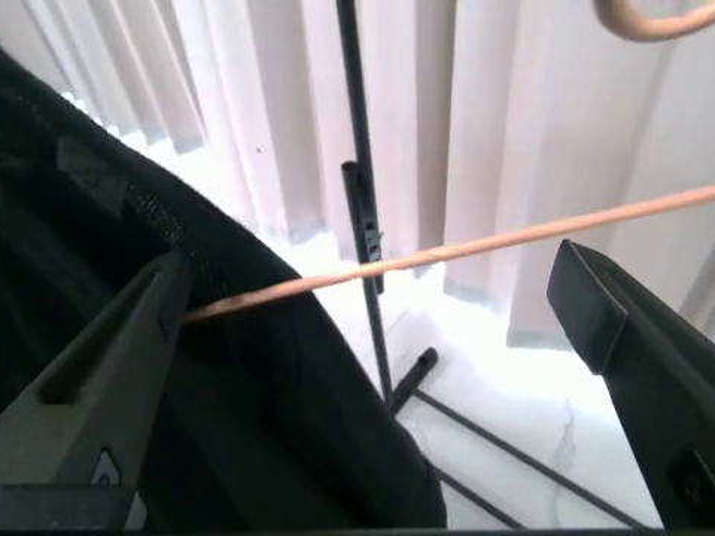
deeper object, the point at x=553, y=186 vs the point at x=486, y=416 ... The point at x=486, y=416
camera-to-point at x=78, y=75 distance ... 2108 millimeters
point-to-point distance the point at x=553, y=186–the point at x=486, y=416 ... 551 millimeters
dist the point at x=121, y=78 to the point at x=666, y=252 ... 1986 millimeters
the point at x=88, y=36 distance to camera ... 1849 millimeters
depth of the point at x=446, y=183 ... 1170 millimeters
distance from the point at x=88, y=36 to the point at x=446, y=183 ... 1611 millimeters
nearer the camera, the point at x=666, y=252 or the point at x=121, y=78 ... The point at x=666, y=252
